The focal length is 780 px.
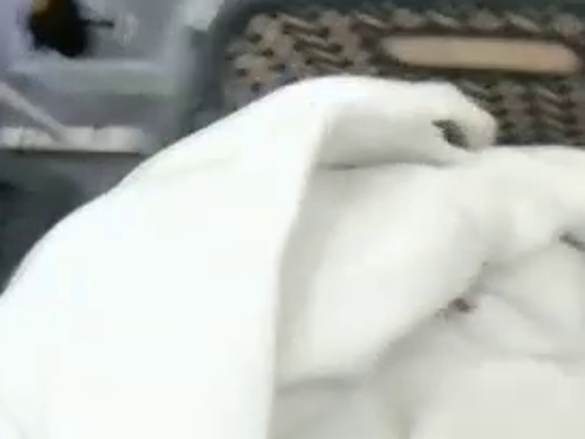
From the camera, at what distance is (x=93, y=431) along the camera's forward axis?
0.109 meters

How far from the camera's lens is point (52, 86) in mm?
1934

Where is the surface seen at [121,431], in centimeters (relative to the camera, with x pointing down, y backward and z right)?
(3.0, -10.8, -2.5)

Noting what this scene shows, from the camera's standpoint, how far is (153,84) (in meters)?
1.733

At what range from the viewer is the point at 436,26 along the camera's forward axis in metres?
0.314

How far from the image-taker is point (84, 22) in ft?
6.142

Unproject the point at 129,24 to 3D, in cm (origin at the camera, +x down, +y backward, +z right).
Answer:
(-49.9, -190.7, -39.8)

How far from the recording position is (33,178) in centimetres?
168.0

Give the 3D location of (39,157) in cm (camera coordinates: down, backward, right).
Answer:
(-16.8, -191.1, -63.5)

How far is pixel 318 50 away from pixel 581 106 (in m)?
0.120

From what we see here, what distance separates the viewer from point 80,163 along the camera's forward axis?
5.990 feet

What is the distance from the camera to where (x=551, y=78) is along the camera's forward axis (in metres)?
0.316

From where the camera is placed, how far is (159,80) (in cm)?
170.8
